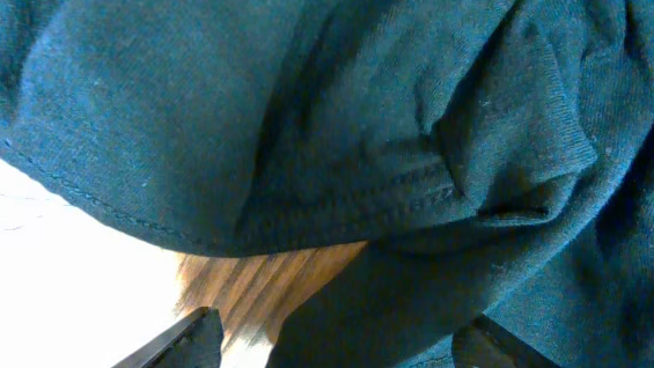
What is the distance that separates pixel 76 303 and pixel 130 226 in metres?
0.04

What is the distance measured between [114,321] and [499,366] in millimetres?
101

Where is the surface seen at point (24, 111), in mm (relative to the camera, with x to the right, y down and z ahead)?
(-60, -14, 76)

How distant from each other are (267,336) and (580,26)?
0.12 meters

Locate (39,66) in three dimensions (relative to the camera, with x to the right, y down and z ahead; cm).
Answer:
(-5.6, -2.3, 7.4)

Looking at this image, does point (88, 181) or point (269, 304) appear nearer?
point (88, 181)

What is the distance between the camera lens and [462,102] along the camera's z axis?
0.09 meters

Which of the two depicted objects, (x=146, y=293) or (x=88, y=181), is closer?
(x=88, y=181)

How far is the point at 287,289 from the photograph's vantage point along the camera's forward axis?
10.8cm

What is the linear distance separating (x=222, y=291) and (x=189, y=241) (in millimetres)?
22

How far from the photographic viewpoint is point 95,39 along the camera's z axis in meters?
0.07

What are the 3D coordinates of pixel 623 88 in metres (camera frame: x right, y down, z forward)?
(0.071, -0.023, 0.087)

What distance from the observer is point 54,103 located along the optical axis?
0.08 metres

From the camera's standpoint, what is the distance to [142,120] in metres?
0.08

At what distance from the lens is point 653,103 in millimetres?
84

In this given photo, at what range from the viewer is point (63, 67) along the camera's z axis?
7.4cm

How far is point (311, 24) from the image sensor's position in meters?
0.09

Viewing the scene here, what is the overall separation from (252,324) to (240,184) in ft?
0.14

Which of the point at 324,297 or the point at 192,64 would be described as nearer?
the point at 192,64

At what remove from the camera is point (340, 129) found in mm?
92

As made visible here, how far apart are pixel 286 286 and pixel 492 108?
7.2 centimetres
